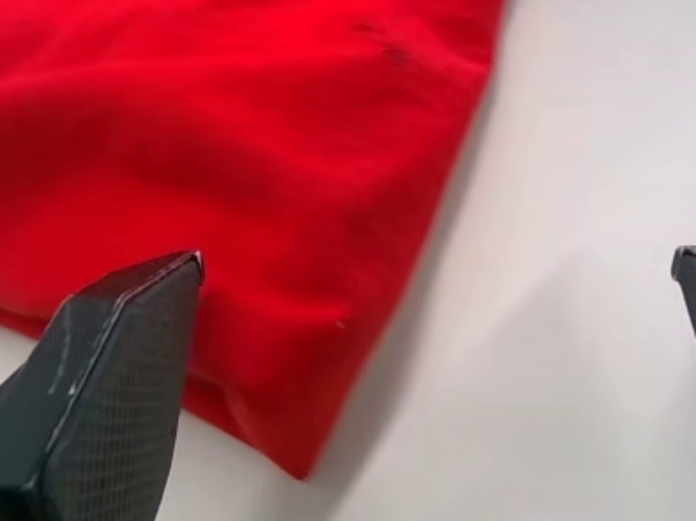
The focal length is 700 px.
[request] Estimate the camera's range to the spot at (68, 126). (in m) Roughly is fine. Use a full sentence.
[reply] The camera sees the spot at (68, 126) at a depth of 0.14 metres.
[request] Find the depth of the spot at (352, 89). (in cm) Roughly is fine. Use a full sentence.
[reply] In this image, the depth of the spot at (352, 89) is roughly 13 centimetres.
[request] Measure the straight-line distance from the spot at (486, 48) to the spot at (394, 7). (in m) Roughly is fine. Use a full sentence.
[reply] A string stretched from the spot at (486, 48) to the spot at (394, 7) would measure 0.02 metres.
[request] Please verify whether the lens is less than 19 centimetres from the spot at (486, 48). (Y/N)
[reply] Y
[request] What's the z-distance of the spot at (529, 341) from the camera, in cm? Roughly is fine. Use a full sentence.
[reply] The range from the camera to the spot at (529, 341) is 12 centimetres.
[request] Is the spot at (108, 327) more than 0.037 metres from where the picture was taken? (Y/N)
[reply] Y
